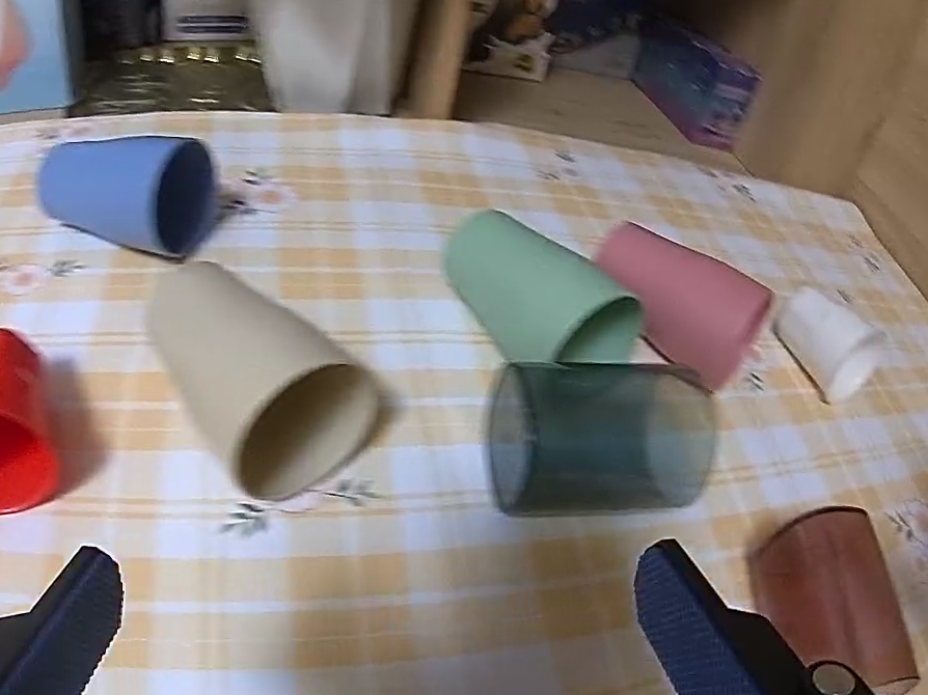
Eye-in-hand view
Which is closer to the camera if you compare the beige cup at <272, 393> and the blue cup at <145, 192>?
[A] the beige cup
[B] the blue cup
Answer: A
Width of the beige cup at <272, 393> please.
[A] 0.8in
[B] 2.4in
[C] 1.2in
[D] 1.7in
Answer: B
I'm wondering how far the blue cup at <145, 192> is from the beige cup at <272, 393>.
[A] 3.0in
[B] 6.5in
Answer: B
